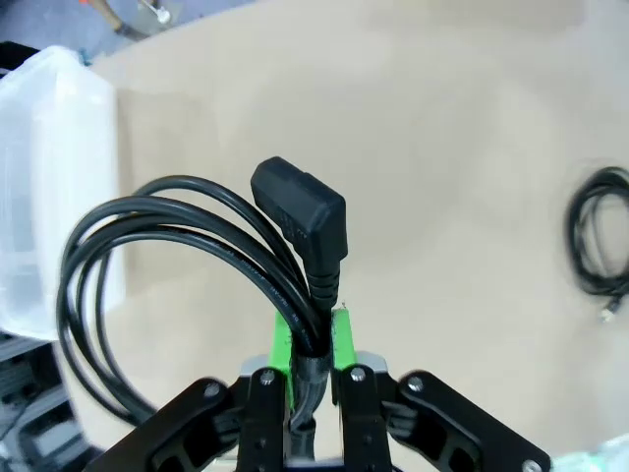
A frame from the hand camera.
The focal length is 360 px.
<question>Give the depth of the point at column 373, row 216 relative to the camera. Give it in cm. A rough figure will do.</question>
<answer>35 centimeters.</answer>
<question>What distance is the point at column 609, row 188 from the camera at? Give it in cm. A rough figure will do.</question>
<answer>29 centimeters.</answer>
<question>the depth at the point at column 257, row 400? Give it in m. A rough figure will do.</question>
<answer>0.09 meters.</answer>
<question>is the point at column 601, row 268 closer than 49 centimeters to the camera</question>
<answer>Yes.</answer>
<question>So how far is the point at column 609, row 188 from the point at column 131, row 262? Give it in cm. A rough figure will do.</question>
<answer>57 centimeters.</answer>
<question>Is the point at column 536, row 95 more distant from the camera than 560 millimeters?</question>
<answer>No.</answer>
